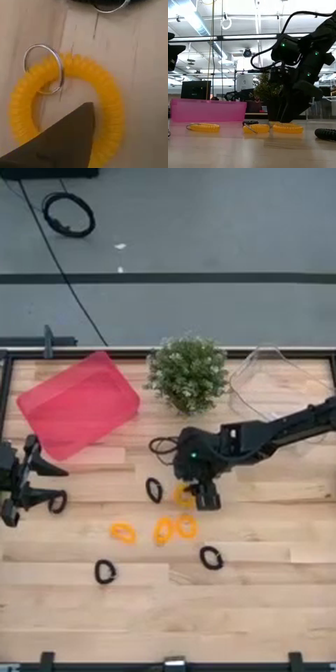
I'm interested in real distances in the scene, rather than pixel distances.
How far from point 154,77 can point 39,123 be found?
0.053 m

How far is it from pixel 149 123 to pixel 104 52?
3.5cm

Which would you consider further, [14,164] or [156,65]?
[156,65]

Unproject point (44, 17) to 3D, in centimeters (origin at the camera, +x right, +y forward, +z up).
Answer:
(-1.7, 10.1, 2.9)

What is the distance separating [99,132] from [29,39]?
0.161 ft

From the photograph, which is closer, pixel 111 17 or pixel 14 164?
pixel 14 164

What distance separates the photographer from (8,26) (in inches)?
4.05

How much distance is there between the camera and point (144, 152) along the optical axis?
9.1 centimetres

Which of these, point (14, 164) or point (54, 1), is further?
point (54, 1)

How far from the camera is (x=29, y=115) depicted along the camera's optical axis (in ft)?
0.324

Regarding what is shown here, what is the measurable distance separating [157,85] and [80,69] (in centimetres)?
3.3

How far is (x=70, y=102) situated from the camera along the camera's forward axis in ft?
0.328

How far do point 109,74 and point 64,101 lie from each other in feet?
0.074

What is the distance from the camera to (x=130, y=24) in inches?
3.74

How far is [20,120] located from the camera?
0.322 ft

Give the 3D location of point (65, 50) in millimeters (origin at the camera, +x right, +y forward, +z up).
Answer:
(-8, 98, 14)

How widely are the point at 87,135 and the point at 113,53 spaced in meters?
0.035

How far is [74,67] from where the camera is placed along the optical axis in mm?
96

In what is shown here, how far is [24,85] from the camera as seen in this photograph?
0.322 feet

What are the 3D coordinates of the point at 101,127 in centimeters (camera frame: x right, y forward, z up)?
(0.7, 9.6, -1.8)

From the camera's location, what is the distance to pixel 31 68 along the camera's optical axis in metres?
0.099
